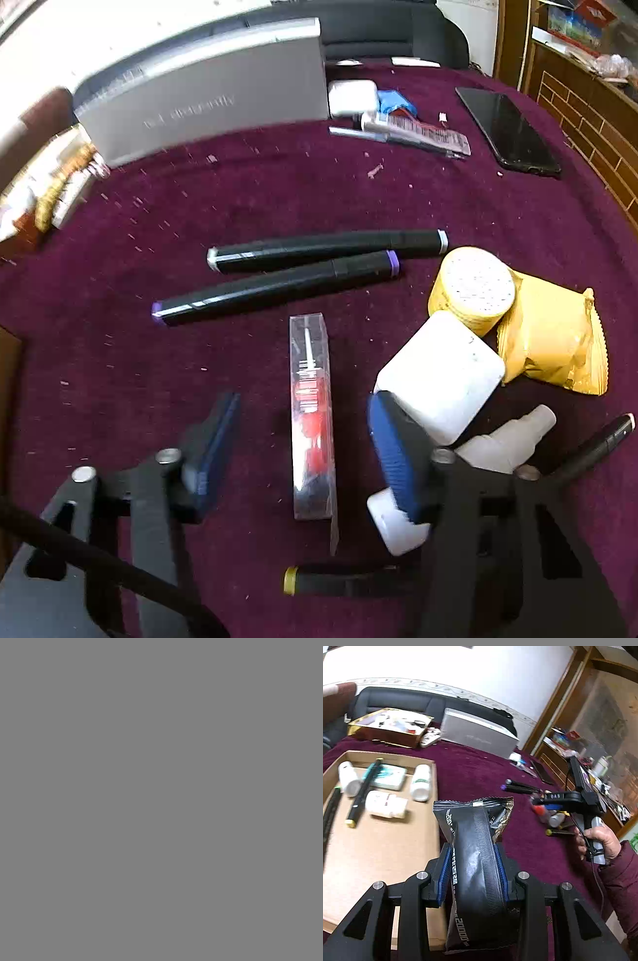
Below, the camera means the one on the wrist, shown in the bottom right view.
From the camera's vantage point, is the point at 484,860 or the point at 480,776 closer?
the point at 484,860

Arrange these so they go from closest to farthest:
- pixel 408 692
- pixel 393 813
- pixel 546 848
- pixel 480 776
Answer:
pixel 393 813, pixel 546 848, pixel 480 776, pixel 408 692

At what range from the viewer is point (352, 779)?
0.535 ft

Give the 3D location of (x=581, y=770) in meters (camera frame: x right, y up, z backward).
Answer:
(0.202, 0.067, -0.243)

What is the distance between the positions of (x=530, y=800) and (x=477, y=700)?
1.54m

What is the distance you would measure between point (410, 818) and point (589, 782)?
1.087 feet

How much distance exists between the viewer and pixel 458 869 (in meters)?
0.08

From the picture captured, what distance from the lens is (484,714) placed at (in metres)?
1.38

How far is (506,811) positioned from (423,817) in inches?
5.67

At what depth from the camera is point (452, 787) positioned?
309 mm

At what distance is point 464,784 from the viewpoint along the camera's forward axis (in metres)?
0.34

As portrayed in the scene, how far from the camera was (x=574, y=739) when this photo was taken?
1.15 m

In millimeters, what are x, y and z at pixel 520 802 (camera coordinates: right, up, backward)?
(104, 2, -379)

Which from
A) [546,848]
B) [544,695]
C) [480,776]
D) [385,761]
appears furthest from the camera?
[544,695]

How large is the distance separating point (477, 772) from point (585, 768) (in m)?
1.13

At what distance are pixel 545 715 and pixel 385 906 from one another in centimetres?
194.9

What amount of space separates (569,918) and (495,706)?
1.89m

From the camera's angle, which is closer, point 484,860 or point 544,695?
point 484,860

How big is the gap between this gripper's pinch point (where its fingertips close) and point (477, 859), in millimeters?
44

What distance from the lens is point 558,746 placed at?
1229mm

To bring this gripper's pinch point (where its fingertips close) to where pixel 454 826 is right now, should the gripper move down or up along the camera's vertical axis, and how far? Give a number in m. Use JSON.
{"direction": "up", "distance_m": 0.024}

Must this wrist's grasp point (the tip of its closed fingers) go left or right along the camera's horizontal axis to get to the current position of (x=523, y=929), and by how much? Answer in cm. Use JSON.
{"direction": "right", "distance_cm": 2.7}

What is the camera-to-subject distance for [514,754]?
1.872ft

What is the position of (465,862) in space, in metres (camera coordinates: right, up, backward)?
(-0.009, -0.036, -0.084)

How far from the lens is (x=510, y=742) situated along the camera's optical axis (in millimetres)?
526

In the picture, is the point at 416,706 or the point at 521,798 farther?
the point at 416,706

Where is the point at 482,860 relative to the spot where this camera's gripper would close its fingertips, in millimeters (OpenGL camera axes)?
(9, 6, 43)
